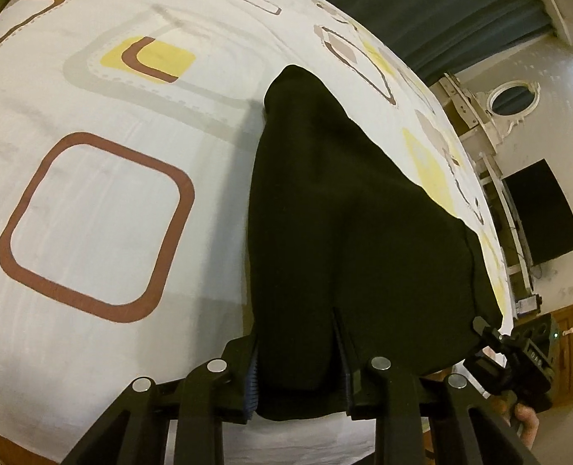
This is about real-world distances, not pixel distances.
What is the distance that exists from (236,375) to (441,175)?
59.7 cm

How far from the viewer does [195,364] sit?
0.110 metres

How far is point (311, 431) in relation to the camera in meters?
0.125

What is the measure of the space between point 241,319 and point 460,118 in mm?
2781

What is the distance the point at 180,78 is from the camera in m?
0.177

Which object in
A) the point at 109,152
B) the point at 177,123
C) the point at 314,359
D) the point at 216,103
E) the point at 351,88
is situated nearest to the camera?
the point at 314,359

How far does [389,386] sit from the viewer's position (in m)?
0.061

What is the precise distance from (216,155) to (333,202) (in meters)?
0.088

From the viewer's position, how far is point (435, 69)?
7.314ft

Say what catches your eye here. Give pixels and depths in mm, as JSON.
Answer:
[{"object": "black pants", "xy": [337, 223], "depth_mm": 140}, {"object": "bed", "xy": [87, 207], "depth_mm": 107}]

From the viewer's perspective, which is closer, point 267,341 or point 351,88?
point 267,341

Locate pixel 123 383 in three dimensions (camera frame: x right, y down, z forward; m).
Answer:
(-0.078, 0.068, 0.086)

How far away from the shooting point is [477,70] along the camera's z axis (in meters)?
2.006

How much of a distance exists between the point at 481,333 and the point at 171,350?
0.276 m

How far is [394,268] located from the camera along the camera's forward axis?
17.2 centimetres

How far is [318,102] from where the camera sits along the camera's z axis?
0.581 feet

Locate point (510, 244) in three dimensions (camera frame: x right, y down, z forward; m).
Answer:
(1.607, 0.050, 1.311)

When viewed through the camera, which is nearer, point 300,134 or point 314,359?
point 314,359
